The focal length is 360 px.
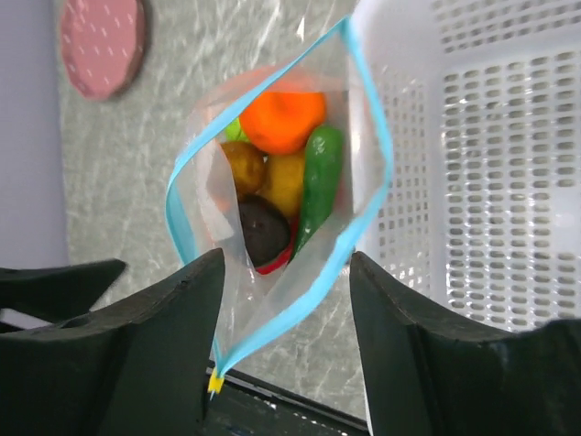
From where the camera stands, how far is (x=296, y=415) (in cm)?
43.3

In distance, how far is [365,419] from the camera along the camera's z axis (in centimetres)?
38.6

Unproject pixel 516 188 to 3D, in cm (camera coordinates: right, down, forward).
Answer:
(18.4, -2.4, 28.8)

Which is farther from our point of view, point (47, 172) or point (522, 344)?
point (47, 172)

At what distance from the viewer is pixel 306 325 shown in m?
0.413

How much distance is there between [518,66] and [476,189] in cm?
10.1

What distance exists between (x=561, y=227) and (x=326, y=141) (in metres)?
0.195

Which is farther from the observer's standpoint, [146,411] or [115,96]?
[115,96]

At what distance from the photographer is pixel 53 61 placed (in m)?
0.651

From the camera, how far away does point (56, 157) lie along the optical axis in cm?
66.9

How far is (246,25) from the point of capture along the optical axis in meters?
0.415

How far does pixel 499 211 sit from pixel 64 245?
28.88 inches

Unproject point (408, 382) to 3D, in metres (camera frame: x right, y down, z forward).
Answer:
(0.022, 0.031, 0.068)

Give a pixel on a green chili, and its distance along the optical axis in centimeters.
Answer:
(318, 176), 30.5 centimeters

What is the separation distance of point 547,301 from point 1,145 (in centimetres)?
78.8

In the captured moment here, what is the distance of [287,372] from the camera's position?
436mm

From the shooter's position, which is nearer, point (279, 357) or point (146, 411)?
point (146, 411)

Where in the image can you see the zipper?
(216, 382)

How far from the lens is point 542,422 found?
0.036 metres
